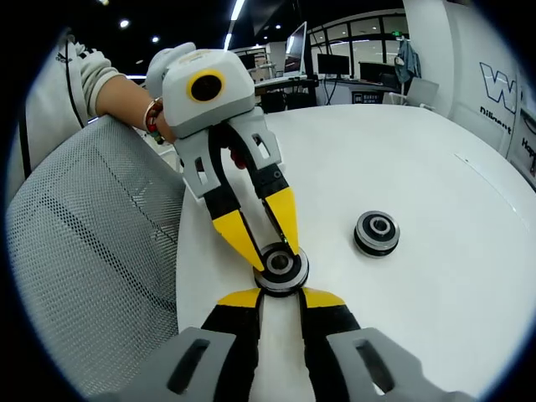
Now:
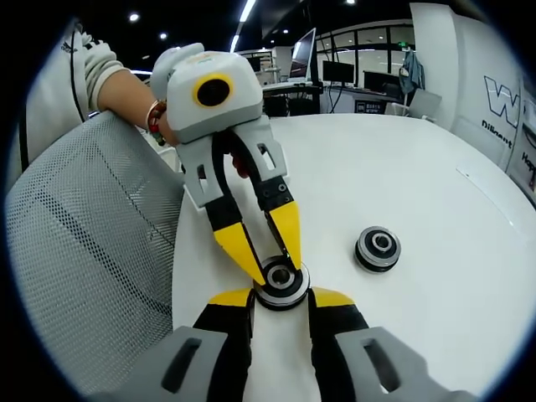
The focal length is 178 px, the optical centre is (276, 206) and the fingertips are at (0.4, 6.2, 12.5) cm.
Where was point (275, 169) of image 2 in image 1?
[270, 157]
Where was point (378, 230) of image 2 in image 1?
[376, 214]
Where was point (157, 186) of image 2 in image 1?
[158, 186]
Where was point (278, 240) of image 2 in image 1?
[276, 227]
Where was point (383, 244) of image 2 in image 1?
[382, 228]
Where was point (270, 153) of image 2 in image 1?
[264, 143]
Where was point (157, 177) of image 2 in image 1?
[158, 177]
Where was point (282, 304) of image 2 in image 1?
[282, 289]
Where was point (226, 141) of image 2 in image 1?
[222, 134]
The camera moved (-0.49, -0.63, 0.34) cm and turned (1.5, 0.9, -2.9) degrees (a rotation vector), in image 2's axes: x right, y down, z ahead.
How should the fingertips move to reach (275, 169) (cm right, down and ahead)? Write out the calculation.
Same point in image 1: (270, 157)
Lens distortion: small
Without the rotation = (270, 157) rotated by (-1.5, -0.9, 2.9) degrees = (270, 162)
Parallax in y = 162 - 169 = -7 px, too small to triangulate
Estimated depth ≈ 13.2 cm
Right of the camera = (x - centre x) × depth / focal length = (275 - 276) × 13.2 / 178 = -0.1 cm
Down from the camera = (y - centre y) × depth / focal length = (169 - 206) × 13.2 / 178 = -2.7 cm
Offset = (right, down, depth) - fingertips = (-0.1, -2.7, 13.2) - (0.4, 6.2, 12.5) = (-0.5, -8.9, 0.7) cm
Is that point where the fingertips would close? no
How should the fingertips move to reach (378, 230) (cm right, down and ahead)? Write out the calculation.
Same point in image 1: (376, 214)
Lens distortion: too large to triangulate
Estimated depth ≈ 14.3 cm
Right of the camera ≈ 9.4 cm
Down from the camera ≈ 2.2 cm
Offset = (right, down, depth) - fingertips = (9.4, 2.2, 14.3) - (0.4, 6.2, 12.5) = (9.0, -4.0, 1.8) cm
Is that point where the fingertips would close? no
